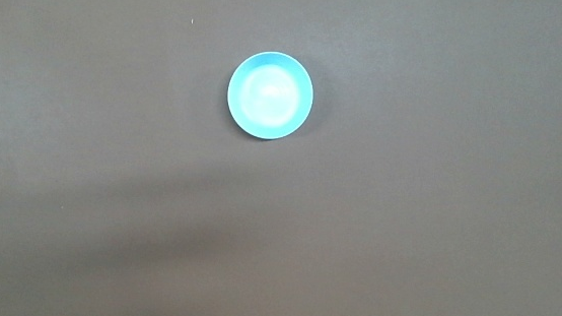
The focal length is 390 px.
Looking at the light blue bowl, how wide is it?
About 12.4 cm, judging by the image.

Estimate the distance from the camera to the light blue bowl.
Approximately 58.8 cm.

